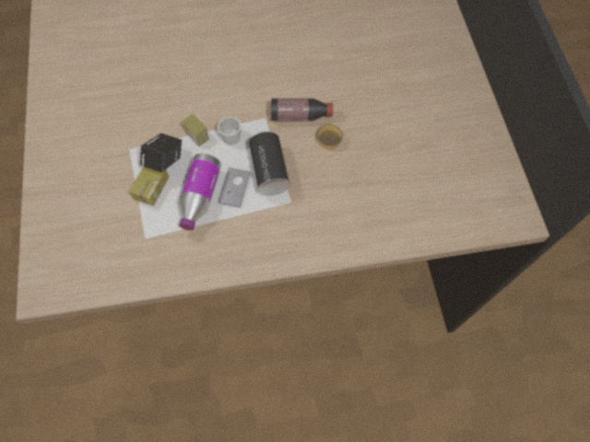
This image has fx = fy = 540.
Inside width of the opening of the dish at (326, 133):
0.051 m
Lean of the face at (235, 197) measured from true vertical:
89°
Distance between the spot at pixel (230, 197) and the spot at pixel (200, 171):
0.083 m
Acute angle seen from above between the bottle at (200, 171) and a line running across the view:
78°
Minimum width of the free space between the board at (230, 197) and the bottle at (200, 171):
0.016 m
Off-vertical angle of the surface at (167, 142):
55°
